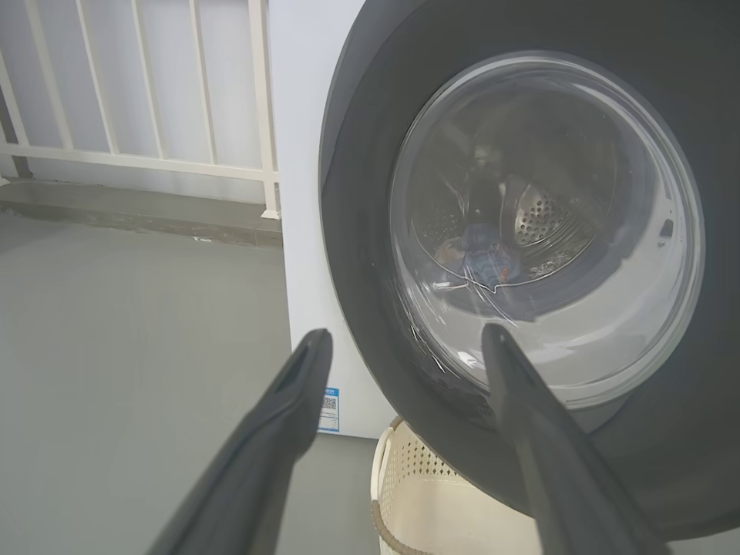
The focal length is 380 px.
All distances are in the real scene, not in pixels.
> Distance of the spot at pixel x=45, y=112 relative to the spot at pixel x=450, y=185?
Somewhere around 141.6 cm.
> Where along the depth axis is the spot at pixel x=450, y=185, counting from the camera?
43.8 cm from the camera.
> Estimate, in the real 3D scene, the distance from the spot at pixel x=412, y=46 to the spot at pixel x=258, y=96.
roughly 86.1 cm
> How far is the spot at pixel x=412, y=46 from me, looking through this camera?
Looks like 33.6 cm.
> distance the spot at pixel x=182, y=277 and the spot at pixel x=348, y=250
My estimate is 86.2 cm.
> How far is the spot at pixel x=45, y=112 from me, looking through this camera?
Around 123.2 cm.
> Which is the more distant of the spot at pixel x=258, y=96 and the spot at pixel x=28, y=186?
I think the spot at pixel x=28, y=186.
> The spot at pixel x=348, y=250 and the spot at pixel x=182, y=277: which one is nearer to the camera?
The spot at pixel x=348, y=250.
